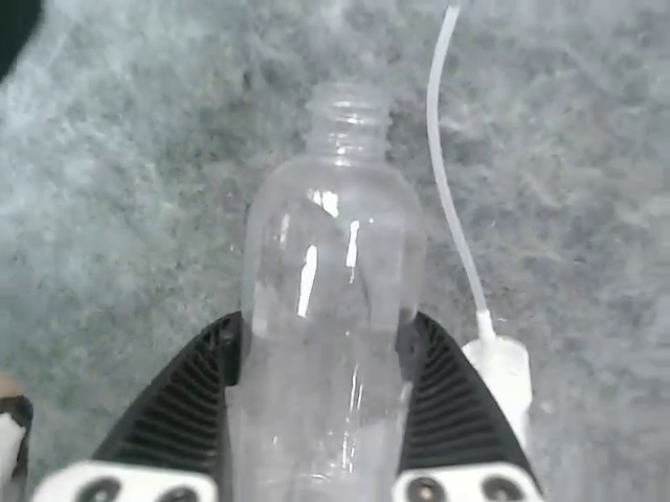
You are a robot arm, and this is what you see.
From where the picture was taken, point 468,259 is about 159 millimeters away.
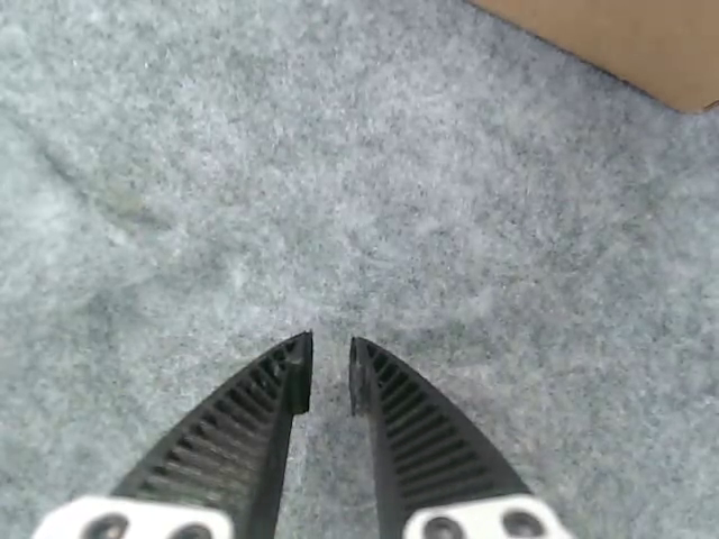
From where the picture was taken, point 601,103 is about 156 millimeters away.
